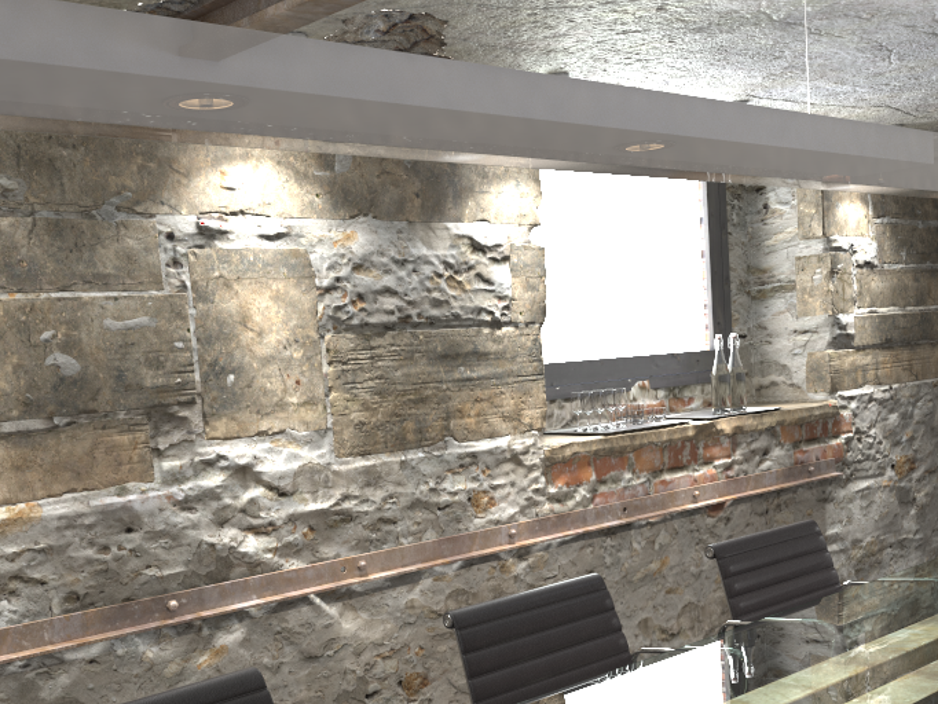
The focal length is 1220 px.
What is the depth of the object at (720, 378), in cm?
454.4
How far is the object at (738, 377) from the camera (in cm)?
460.7
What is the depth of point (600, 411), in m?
4.105
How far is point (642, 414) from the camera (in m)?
4.280
